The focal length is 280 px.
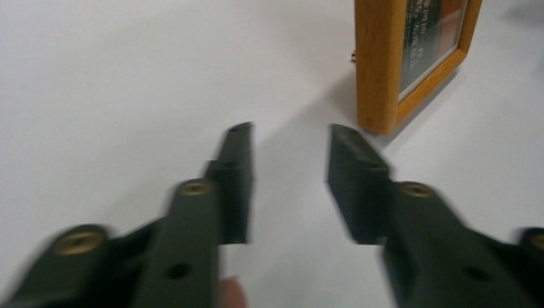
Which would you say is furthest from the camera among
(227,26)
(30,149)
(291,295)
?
(227,26)

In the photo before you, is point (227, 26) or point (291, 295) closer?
point (291, 295)

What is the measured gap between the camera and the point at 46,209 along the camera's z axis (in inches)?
5.24

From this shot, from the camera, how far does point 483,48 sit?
0.240 metres

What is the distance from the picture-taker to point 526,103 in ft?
0.688

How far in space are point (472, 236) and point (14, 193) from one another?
186 millimetres

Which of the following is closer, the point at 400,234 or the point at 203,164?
the point at 400,234

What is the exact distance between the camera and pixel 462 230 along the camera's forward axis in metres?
0.063

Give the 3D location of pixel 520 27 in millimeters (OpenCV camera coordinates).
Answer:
(236, -120, 263)

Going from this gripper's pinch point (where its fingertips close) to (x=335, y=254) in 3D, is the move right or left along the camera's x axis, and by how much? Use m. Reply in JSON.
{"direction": "right", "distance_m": 0.021}

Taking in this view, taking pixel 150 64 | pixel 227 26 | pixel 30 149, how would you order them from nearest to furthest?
pixel 30 149 → pixel 150 64 → pixel 227 26

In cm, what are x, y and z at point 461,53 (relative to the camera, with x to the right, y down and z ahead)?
(13.9, -7.4, 20.3)

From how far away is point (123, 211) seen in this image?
137mm

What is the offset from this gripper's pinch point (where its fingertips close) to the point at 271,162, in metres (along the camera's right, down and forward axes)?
(-0.010, 0.003, 0.049)

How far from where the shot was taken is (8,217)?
0.425 feet

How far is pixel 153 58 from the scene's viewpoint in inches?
7.58

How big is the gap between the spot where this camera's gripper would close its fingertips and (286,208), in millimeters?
45

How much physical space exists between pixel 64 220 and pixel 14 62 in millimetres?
121

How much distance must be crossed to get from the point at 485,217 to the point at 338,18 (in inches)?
7.27

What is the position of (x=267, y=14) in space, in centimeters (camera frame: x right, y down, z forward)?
(-0.4, -11.6, 23.1)

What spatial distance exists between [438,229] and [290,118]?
12.6cm

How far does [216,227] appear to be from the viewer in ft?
0.209

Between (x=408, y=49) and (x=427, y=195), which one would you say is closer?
(x=427, y=195)

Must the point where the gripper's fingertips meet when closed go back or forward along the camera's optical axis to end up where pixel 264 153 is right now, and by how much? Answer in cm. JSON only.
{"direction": "forward", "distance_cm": 5.2}

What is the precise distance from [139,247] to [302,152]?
0.113 metres

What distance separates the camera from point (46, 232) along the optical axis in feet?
0.420

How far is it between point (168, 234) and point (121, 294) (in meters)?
0.017
